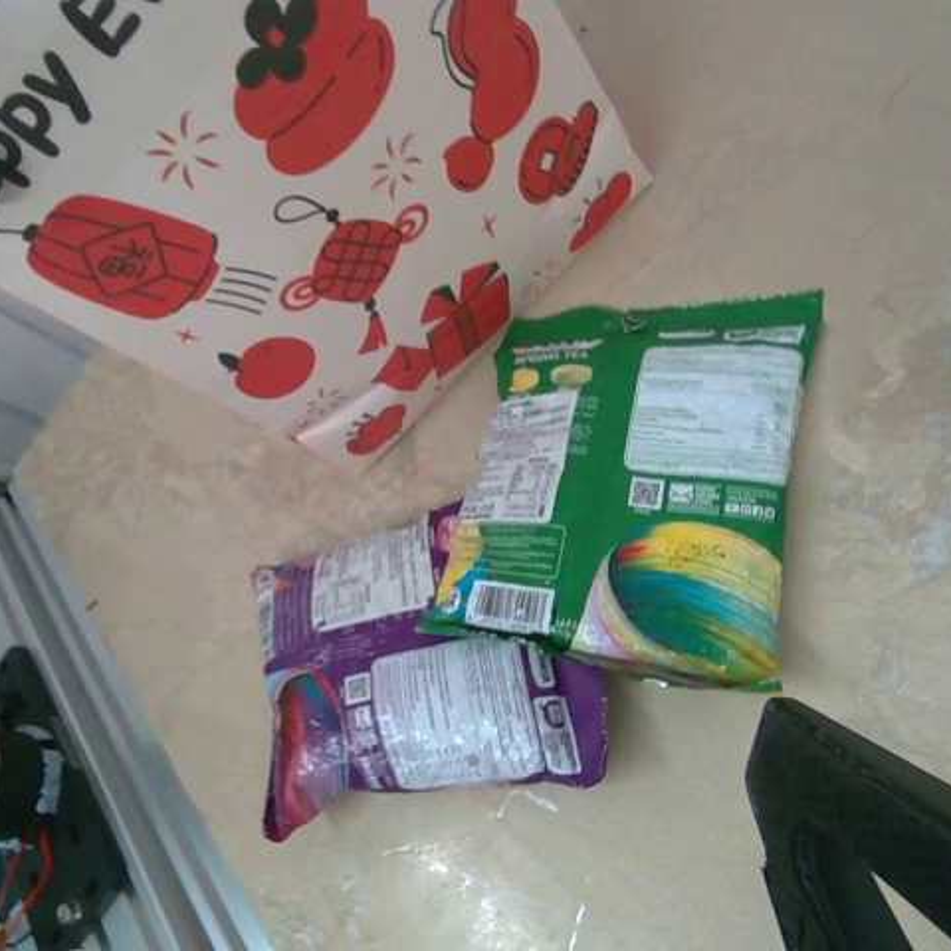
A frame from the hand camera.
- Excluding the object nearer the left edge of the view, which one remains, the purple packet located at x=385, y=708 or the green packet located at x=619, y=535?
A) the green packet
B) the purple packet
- A) the green packet
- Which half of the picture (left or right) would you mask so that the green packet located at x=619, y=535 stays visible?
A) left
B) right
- A) left
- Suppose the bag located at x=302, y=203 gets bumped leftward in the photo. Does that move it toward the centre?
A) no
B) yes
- A) no
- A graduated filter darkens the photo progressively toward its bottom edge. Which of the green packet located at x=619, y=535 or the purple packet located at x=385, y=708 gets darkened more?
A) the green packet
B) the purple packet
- B) the purple packet
